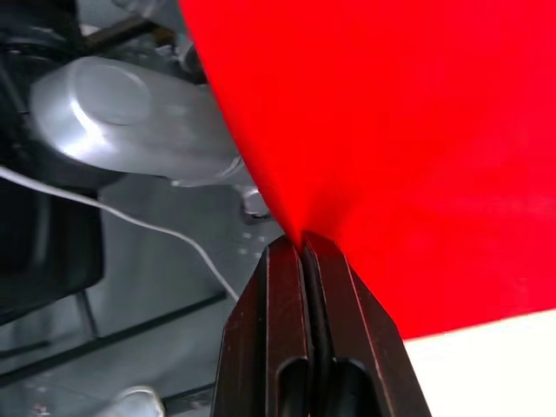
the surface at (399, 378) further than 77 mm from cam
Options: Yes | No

No

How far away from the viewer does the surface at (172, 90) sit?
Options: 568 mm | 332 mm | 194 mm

332 mm

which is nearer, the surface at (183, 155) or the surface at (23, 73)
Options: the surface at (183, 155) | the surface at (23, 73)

the surface at (23, 73)

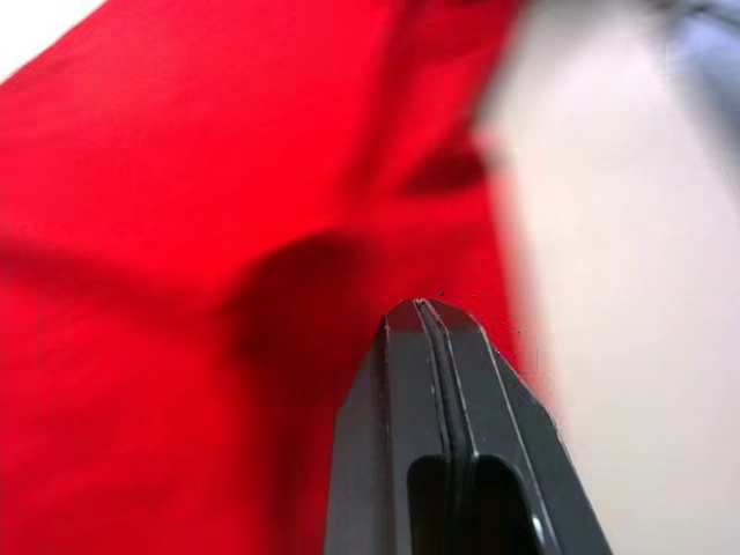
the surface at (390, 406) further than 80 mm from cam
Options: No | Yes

No

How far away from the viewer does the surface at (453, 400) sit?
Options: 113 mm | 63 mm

63 mm

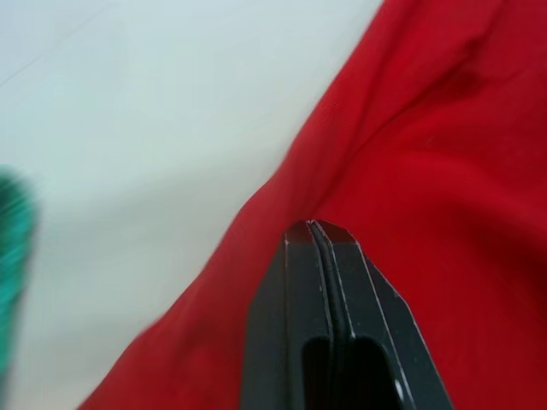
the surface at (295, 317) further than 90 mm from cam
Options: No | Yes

No

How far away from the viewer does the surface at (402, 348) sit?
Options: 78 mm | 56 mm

56 mm

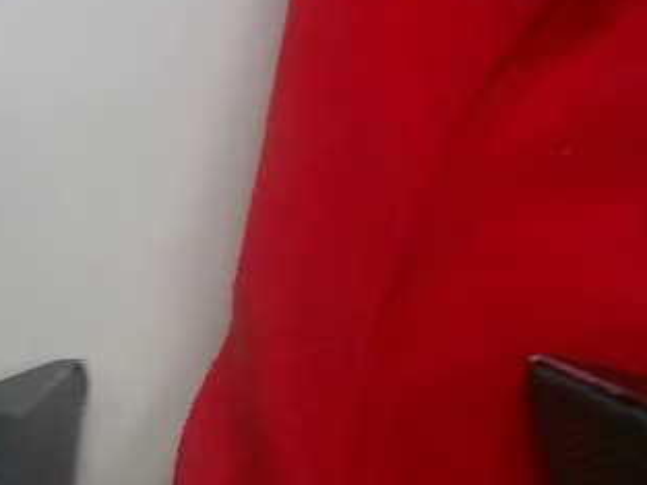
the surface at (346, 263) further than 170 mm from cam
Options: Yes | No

No

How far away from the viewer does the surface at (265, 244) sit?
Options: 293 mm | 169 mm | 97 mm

97 mm

